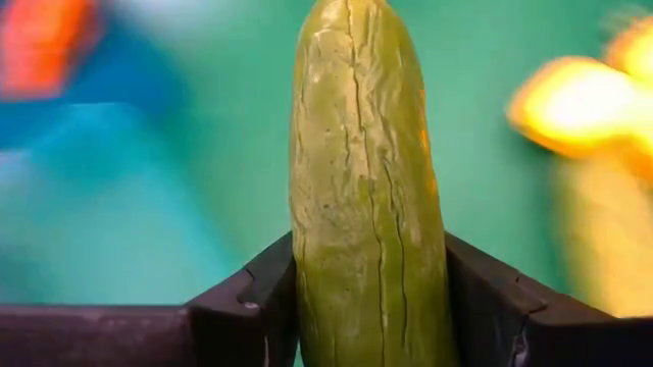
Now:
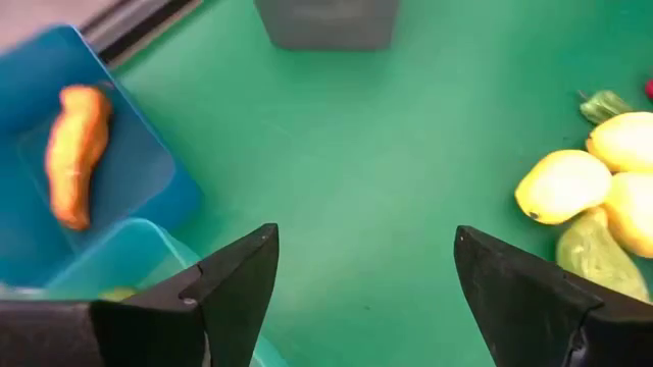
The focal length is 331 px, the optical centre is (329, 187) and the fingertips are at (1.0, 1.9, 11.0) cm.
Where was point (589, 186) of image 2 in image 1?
[607, 103]
